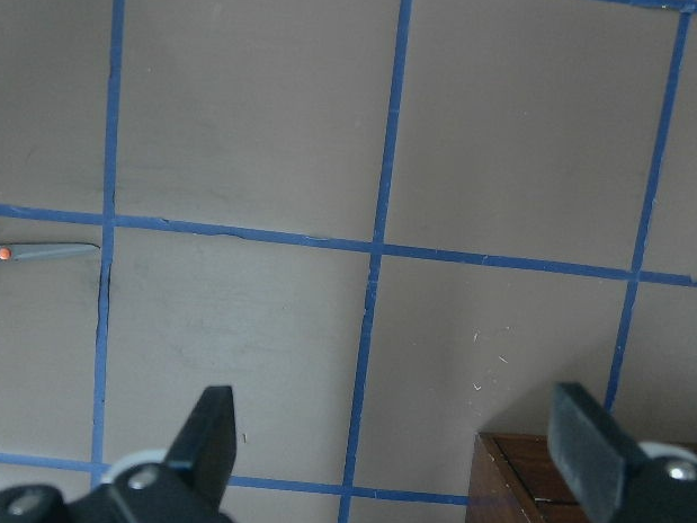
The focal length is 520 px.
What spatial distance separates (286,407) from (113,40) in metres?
0.360

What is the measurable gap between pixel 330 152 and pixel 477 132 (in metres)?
0.133

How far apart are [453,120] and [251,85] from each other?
181 millimetres

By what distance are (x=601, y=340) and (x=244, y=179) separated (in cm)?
36.0

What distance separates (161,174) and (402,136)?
0.217 m

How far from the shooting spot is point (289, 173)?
465 millimetres

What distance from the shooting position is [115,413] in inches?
18.91

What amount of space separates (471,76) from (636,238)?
0.212m

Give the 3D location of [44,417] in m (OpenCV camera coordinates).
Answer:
(-0.281, 0.144, 0.480)

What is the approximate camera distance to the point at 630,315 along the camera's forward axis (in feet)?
1.581

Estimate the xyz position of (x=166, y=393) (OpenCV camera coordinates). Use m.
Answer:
(-0.168, 0.122, 0.480)

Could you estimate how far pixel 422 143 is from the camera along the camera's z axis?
1.525ft

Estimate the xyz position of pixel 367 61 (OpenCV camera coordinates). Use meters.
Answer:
(0.017, -0.176, 0.458)

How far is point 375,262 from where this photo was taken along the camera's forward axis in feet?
1.550

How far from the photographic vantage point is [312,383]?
48.1cm

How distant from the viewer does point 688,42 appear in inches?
18.19

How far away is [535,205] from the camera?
0.471m

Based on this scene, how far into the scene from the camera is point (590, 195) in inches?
18.54
